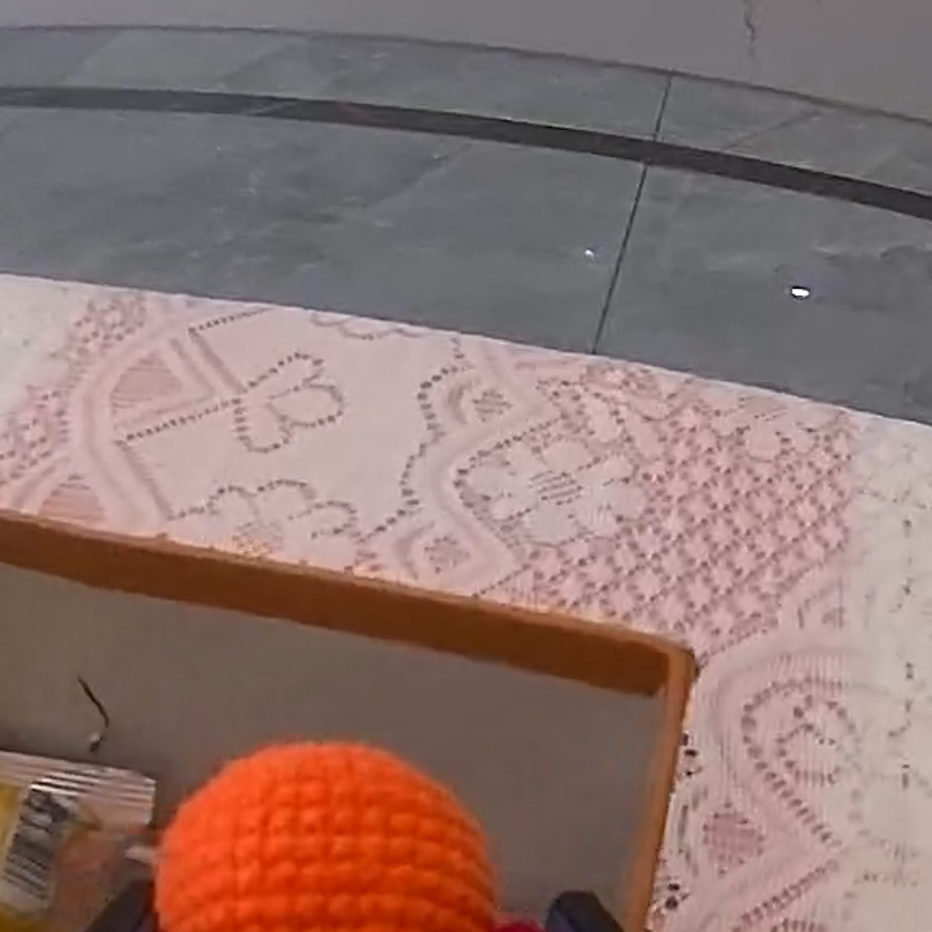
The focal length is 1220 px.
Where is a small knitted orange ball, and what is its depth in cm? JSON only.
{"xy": [343, 858], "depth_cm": 11.5}
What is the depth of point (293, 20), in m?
1.502
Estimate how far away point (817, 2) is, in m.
1.261
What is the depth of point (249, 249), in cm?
119.5
